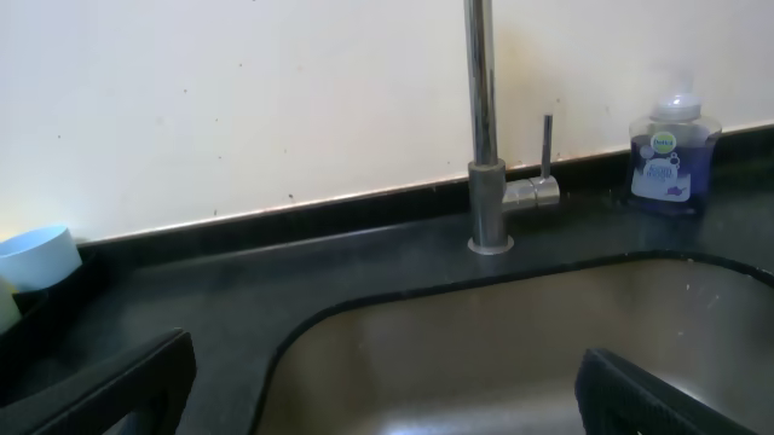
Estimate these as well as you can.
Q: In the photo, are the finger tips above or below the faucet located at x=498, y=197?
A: below
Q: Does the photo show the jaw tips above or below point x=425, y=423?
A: above
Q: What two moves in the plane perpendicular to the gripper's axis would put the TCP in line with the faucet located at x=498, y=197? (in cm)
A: right: 11.1cm, down: 9.6cm
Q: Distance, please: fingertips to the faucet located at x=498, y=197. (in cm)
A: approx. 33.8cm
